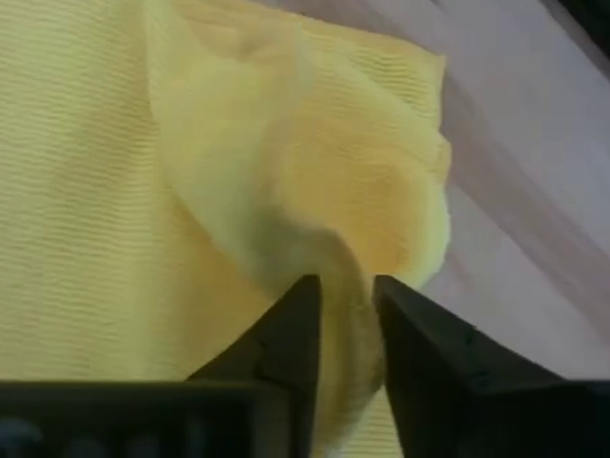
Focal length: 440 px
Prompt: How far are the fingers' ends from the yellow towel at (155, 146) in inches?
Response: 2.8 in.

